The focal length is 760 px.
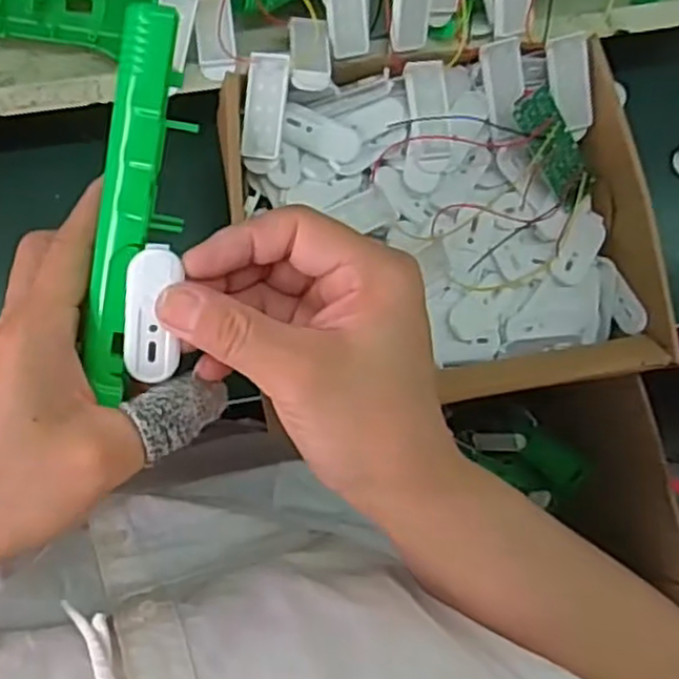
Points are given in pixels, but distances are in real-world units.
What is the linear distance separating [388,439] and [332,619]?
6.4 centimetres

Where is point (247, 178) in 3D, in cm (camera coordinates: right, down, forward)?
(-4.9, -8.4, 38.9)

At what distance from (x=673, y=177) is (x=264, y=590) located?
1.192ft

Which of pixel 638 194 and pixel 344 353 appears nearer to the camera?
pixel 344 353

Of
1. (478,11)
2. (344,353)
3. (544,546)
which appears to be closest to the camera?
(344,353)

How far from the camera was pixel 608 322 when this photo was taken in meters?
0.443

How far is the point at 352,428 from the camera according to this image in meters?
0.253

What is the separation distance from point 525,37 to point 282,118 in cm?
13.6

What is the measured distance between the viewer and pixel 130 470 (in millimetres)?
246

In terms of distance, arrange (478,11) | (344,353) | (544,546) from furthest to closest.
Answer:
(478,11) > (544,546) > (344,353)

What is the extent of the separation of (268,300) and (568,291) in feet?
0.690

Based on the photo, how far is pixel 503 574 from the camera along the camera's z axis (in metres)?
0.276

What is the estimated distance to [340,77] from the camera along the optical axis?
397mm

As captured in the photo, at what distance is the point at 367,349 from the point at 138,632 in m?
0.122

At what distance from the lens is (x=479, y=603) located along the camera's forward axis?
0.910ft

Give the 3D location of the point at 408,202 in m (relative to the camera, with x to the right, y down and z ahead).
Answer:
(0.034, -0.074, 0.411)

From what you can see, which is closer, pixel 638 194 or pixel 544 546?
pixel 544 546

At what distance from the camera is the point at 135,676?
230 mm

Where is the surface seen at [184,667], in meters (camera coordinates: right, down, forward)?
(-0.050, 0.103, 0.237)

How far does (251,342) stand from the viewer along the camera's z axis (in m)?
0.246

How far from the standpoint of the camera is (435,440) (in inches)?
10.44

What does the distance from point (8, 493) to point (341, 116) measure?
0.839ft
